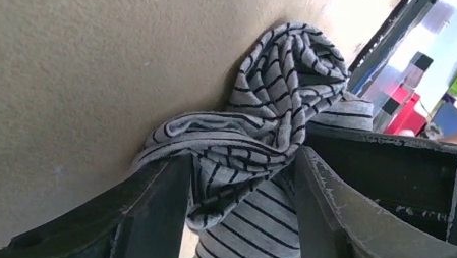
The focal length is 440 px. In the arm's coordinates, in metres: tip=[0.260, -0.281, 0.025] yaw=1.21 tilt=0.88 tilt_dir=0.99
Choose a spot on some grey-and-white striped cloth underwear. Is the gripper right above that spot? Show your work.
Grey-and-white striped cloth underwear: at (239, 143)
Going straight down, the gripper lands at: (240, 151)
Error right in the image: about 0.001 m
Error up in the image: about 0.006 m
Image right, in the arm's axes = (cos(yaw), sin(yaw)) = (cos(1.21), sin(1.21)) = (0.353, 0.936)
Image up, in the arm's axes = (-sin(yaw), cos(yaw)) = (-0.936, 0.353)
Move = error right * image right + error up * image up = 0.001 * (0.353, 0.936) + 0.006 * (-0.936, 0.353) = (-0.005, 0.003) m
Goal = tip + move = (0.260, -0.281) + (-0.005, 0.003) = (0.255, -0.278) m
Length of the move = sqrt((-0.005)^2 + 0.003^2) = 0.006 m
Lined up (within 0.02 m)? 0.006 < 0.02, so yes
